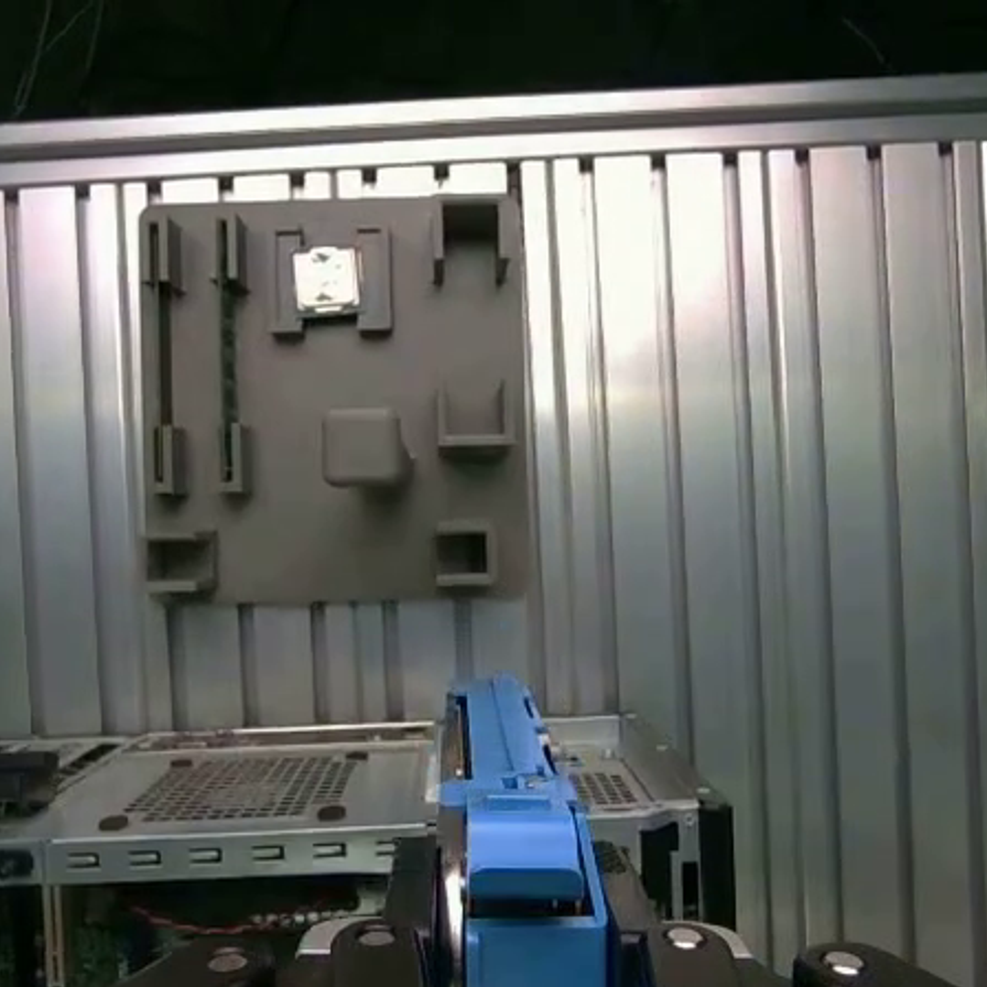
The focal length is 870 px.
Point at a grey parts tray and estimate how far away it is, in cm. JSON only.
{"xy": [338, 417], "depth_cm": 33.2}
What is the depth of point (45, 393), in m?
0.473
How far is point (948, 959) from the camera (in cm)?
47.4
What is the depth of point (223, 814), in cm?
32.7
